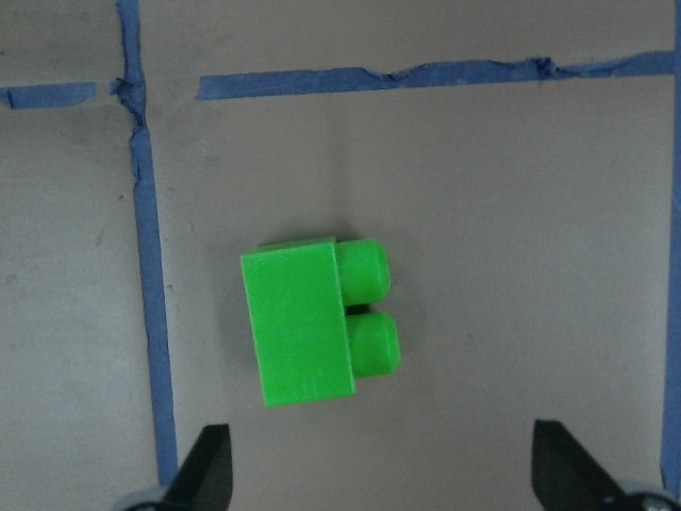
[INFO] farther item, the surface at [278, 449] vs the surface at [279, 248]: surface at [278, 449]
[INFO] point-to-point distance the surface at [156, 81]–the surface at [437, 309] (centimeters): 16
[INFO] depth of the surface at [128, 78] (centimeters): 22
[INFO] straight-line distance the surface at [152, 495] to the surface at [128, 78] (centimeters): 20
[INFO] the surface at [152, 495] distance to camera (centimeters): 24
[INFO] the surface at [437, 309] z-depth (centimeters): 23
